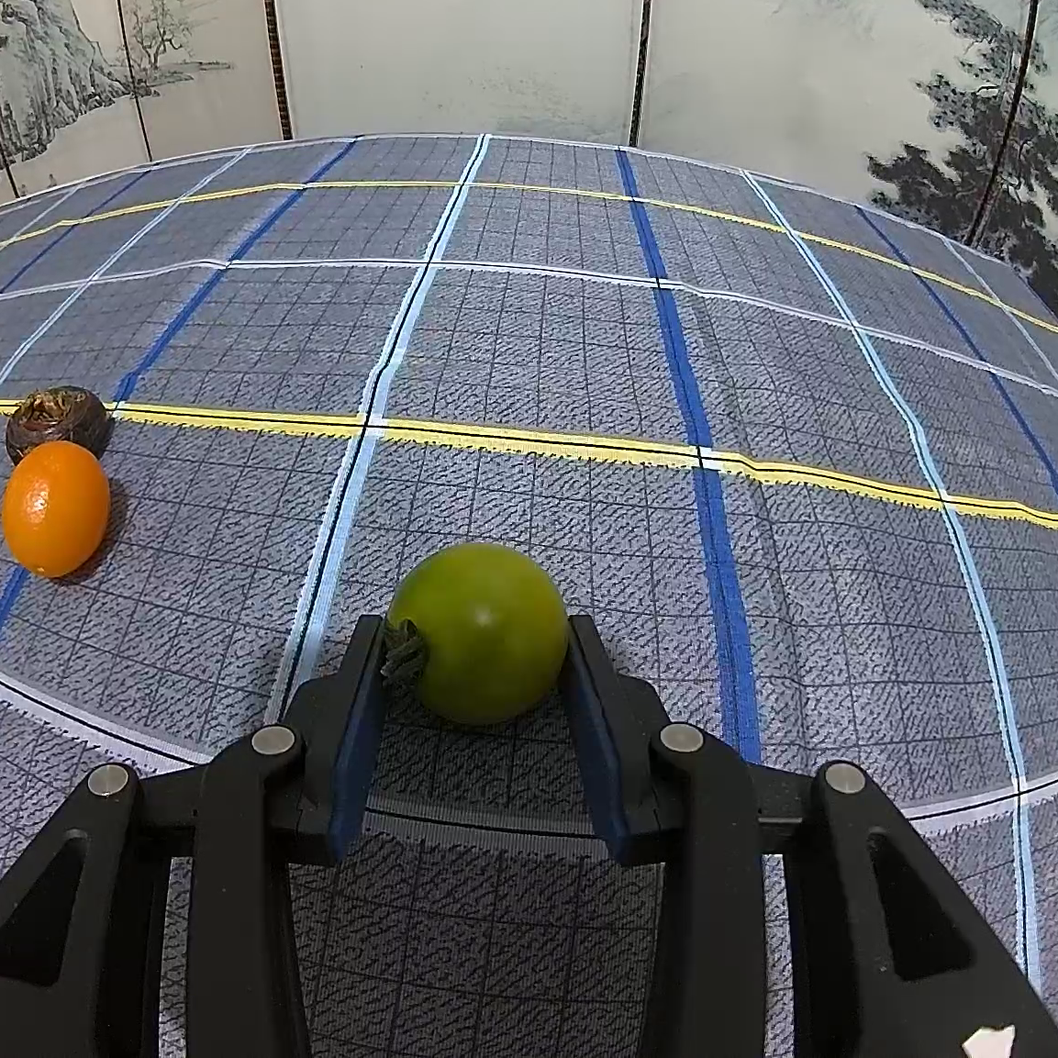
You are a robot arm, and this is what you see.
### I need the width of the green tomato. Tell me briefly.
The green tomato measures 0.03 m across.

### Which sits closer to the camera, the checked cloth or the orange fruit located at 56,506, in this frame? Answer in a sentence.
Of the orange fruit located at 56,506 and the checked cloth, the one nearer the lens is the orange fruit.

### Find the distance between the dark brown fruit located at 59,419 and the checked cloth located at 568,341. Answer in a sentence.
The vector from the dark brown fruit located at 59,419 to the checked cloth has a length of 0.18 m.

